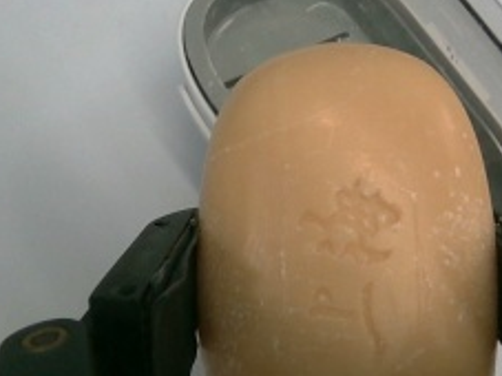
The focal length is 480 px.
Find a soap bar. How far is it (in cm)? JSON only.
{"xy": [346, 228], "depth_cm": 7.2}
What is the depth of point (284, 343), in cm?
7.3
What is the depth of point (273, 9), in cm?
16.5
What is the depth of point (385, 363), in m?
0.07
